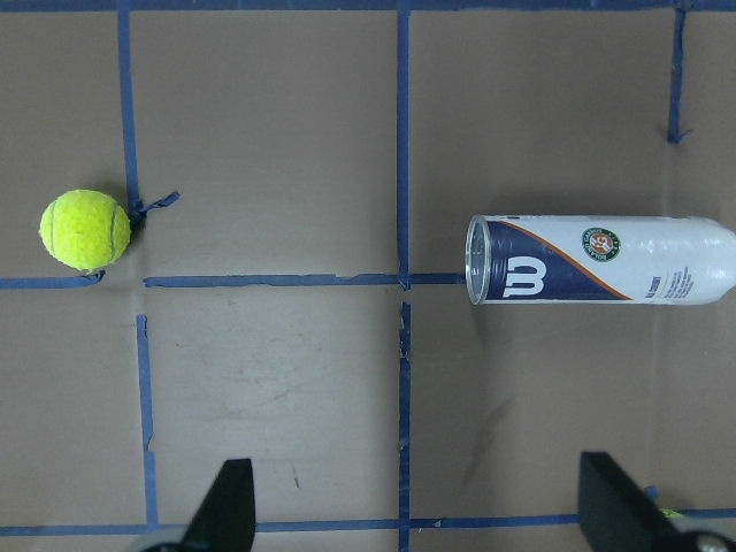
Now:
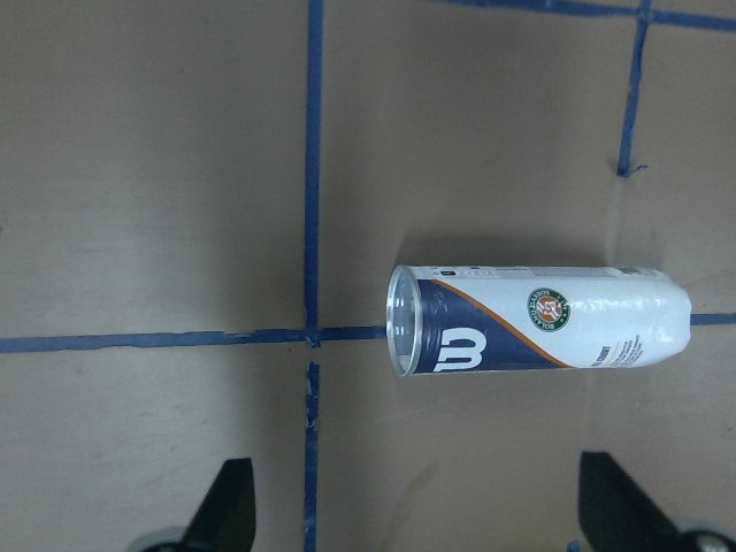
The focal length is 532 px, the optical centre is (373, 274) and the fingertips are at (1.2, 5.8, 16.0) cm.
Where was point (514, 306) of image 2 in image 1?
[570, 240]
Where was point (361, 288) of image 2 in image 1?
[444, 240]
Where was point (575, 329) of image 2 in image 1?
[626, 260]
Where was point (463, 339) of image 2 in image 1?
[526, 265]
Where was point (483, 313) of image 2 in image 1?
[542, 245]
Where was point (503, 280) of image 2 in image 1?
[560, 221]
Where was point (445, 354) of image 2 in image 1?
[511, 280]
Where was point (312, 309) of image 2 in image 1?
[404, 257]
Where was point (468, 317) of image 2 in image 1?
[530, 249]
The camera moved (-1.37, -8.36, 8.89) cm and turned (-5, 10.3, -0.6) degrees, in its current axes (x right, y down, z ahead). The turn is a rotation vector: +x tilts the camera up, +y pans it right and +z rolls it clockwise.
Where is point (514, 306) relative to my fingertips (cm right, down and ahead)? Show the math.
Match in image 1: (570, 240)
Lens distortion: small
With the camera's turn undone = (570, 240) rotated by (5, -10.3, 0.6) degrees = (469, 197)
Shift in y = 197 - 306 = -109 px
Pixels from centre = 197 - 274 = -77 px
Depth = (focal length · move down - pixels from centre · move ahead) / shift = (532 · (-8.36) - (-77) · 8.89) / (-109) = (-4447.52 - (-684.53)) / (-109) = -3762.99 / (-109) = 34.5 cm
Right of the camera = (x - centre x) · depth / focal length = (514 - 373) · 34.5 / 532 = 9.1 cm
Down from the camera = (y - centre y) · depth / focal length = (306 - 274) · 34.5 / 532 = 2.1 cm
Offset = (right, down, depth) - fingertips = (9.1, 2.1, 34.5) - (1.2, 5.8, 16.0) = (7.9, -3.7, 18.5) cm
Between the fingers? no
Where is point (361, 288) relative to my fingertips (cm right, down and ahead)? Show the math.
Match in image 1: (444, 240)
Lens distortion: small
With the camera's turn undone = (444, 240) rotated by (5, -10.3, 0.6) degrees = (349, 194)
Shift in y = 194 - 288 = -94 px
Pixels from centre = 194 - 274 = -80 px
Depth = (focal length · move down - pixels from centre · move ahead) / shift = (532 · (-8.36) - (-80) · 8.89) / (-94) = (-4447.52 - (-711.2)) / (-94) = -3736.32 / (-94) = 39.7 cm
Right of the camera = (x - centre x) · depth / focal length = (361 - 373) · 39.7 / 532 = -0.9 cm
Down from the camera = (y - centre y) · depth / focal length = (288 - 274) · 39.7 / 532 = 1.0 cm
Offset = (right, down, depth) - fingertips = (-0.9, 1.0, 39.7) - (1.2, 5.8, 16.0) = (-2.1, -4.8, 23.7) cm
Between the fingers? no
